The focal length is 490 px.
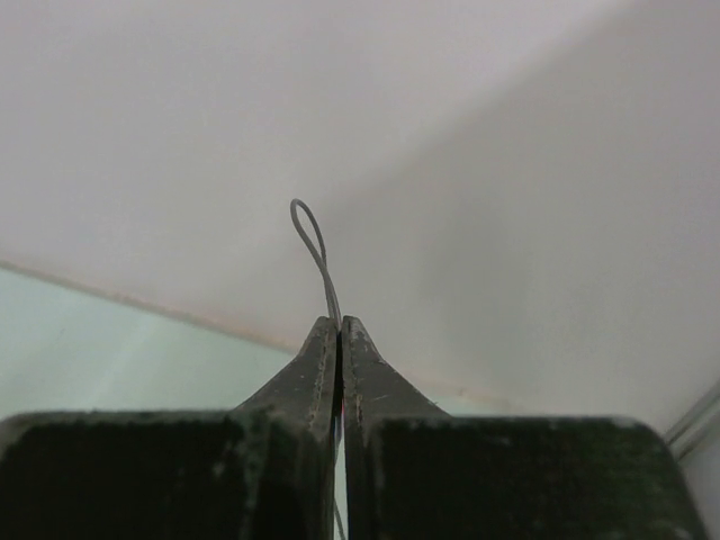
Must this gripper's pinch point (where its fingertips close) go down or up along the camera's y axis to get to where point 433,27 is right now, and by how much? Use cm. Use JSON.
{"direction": "up", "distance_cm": 25.0}

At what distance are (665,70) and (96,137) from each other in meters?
0.649

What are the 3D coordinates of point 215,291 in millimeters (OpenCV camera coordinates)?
(-226, 34, 747)

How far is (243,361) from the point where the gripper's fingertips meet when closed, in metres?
0.627

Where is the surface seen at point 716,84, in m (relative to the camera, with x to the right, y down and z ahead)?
(0.320, -0.167, 0.445)

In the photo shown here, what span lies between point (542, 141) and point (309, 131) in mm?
253

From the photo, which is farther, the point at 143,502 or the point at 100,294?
the point at 100,294

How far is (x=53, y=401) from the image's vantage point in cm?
64.1

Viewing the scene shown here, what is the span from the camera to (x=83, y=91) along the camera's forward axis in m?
0.585

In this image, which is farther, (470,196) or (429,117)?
(470,196)

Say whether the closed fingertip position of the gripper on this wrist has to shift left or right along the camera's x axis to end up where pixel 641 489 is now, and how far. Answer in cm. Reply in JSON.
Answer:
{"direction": "right", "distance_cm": 2.5}

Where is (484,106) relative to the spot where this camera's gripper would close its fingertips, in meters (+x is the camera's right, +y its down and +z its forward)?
(0.133, -0.185, 0.349)

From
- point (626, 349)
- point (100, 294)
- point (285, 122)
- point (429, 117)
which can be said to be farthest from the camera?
point (100, 294)

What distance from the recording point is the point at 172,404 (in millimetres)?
665

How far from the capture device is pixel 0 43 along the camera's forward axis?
0.570 meters

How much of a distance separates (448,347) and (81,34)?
61.5 cm

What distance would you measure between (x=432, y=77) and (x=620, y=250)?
0.955ft

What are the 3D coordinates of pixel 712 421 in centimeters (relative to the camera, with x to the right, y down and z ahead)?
(47.1, 20.2, 65.8)

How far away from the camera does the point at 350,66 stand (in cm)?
50.3

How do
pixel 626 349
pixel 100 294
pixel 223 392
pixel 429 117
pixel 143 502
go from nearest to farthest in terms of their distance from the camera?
pixel 143 502
pixel 429 117
pixel 626 349
pixel 223 392
pixel 100 294

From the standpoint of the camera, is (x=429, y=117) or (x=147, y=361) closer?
(x=429, y=117)

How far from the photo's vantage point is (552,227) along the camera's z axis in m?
0.563

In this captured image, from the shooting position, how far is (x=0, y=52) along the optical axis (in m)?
0.577

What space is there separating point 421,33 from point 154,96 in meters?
0.322

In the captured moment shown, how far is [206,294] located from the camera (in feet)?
2.473

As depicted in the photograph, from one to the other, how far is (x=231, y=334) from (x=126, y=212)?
246 millimetres

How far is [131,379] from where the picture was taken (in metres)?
0.685
